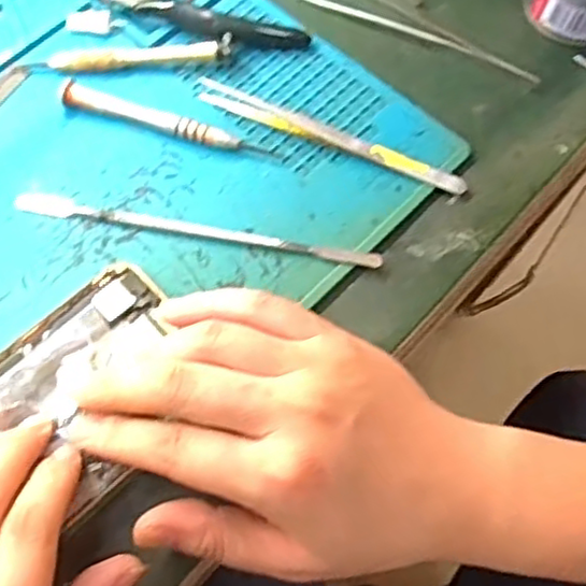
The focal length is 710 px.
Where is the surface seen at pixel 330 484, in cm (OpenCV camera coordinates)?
(1.2, 6.5, 25.2)

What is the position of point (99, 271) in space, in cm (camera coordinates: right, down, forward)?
(-8.8, -1.0, 31.4)

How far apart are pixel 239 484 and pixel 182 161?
0.164 metres

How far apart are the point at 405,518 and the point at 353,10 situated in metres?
0.265

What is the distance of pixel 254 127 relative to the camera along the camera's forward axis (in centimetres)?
35.4

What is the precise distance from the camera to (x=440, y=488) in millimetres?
278

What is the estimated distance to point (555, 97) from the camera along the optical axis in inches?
14.71

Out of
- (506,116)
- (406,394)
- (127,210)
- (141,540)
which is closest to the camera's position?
(141,540)

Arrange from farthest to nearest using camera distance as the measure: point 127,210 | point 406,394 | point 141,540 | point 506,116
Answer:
point 506,116 → point 127,210 → point 406,394 → point 141,540

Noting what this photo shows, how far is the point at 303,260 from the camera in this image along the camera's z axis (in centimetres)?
32.7

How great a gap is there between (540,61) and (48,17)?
25.9 centimetres

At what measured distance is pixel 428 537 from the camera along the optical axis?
0.273 meters

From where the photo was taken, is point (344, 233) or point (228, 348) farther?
point (344, 233)

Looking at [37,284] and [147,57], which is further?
[147,57]

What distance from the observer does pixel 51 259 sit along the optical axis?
32.0 cm

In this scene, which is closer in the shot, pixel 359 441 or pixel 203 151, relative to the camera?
pixel 359 441

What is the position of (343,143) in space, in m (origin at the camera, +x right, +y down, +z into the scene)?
(0.023, -0.072, 0.347)

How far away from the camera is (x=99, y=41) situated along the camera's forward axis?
14.26 inches

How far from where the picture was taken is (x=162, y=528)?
261 millimetres

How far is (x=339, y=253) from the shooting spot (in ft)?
1.075

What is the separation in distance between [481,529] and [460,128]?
0.192 metres

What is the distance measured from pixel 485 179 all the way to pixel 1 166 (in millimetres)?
236

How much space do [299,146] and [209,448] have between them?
0.163 m
